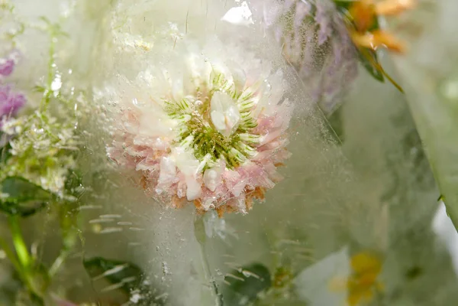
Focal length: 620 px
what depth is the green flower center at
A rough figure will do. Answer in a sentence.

The distance between the lens and the green flower center is 7 cm.

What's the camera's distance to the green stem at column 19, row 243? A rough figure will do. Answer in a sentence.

The picture puts the green stem at column 19, row 243 at a depth of 9 cm.

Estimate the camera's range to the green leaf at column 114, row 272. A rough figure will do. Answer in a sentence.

The z-distance from the camera to the green leaf at column 114, row 272 is 8 cm.

